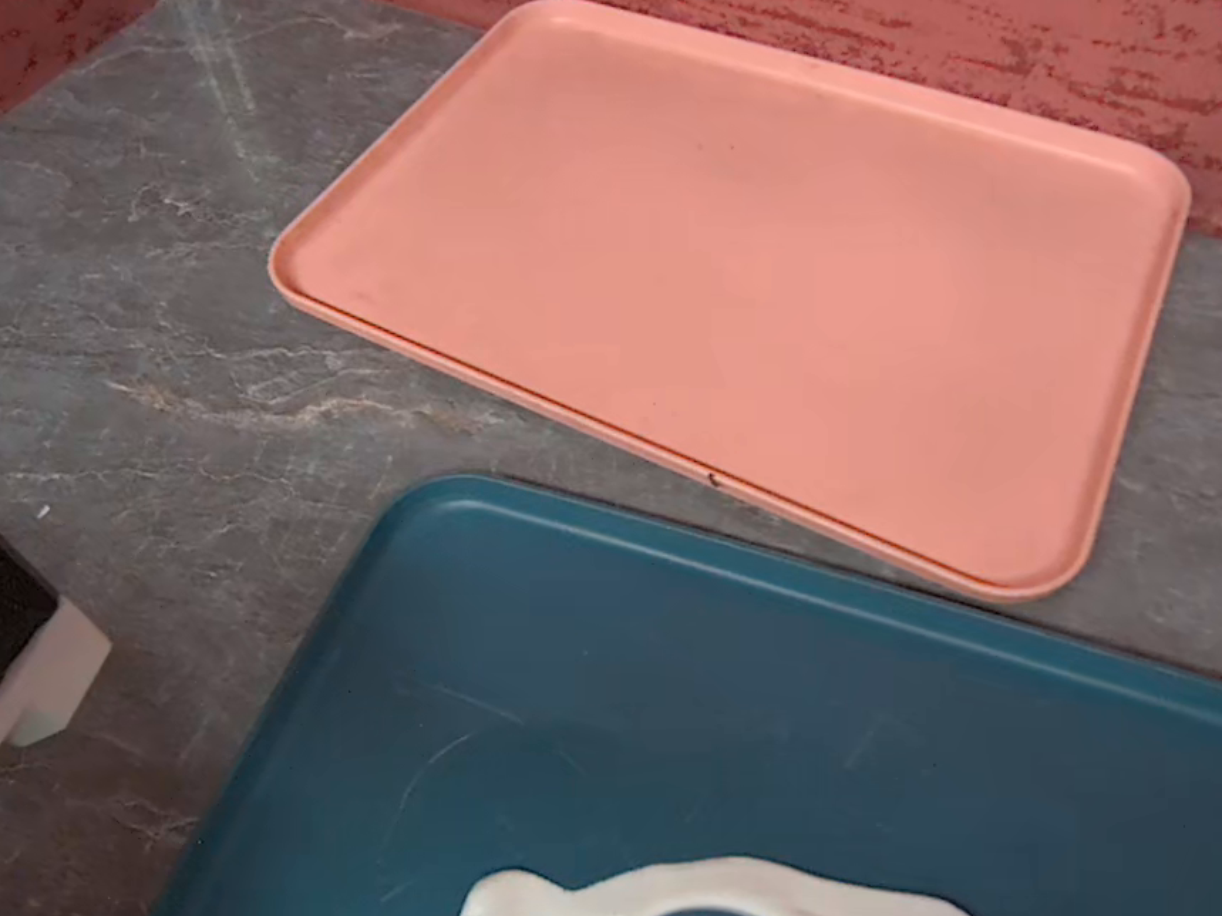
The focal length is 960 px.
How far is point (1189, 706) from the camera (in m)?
0.320
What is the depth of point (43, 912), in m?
0.306
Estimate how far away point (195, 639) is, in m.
0.360
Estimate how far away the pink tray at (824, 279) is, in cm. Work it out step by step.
True size ≈ 38.4 cm
Opposite edges: (352, 166), (1134, 392)
Size in pixels = √((1134 - 352)² + (392 - 166)²) = 814 px
Distance = focal length · true size / size in pixels = 960 · 38.4 / 814 = 45.3 cm
